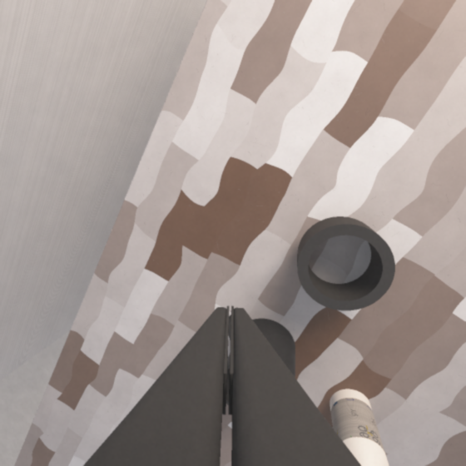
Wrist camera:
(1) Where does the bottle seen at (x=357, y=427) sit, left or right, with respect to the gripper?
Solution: right
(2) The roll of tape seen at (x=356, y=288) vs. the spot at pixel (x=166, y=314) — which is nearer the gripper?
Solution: the roll of tape seen at (x=356, y=288)
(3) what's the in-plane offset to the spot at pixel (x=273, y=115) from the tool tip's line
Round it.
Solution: right by 5 cm / up by 10 cm
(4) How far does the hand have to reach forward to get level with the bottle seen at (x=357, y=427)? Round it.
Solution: approx. 17 cm
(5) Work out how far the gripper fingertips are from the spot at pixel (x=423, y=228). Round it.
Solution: approx. 31 cm
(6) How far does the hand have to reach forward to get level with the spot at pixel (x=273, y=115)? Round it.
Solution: approx. 27 cm
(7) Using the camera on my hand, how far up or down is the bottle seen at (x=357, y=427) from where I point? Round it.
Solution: down by 26 cm
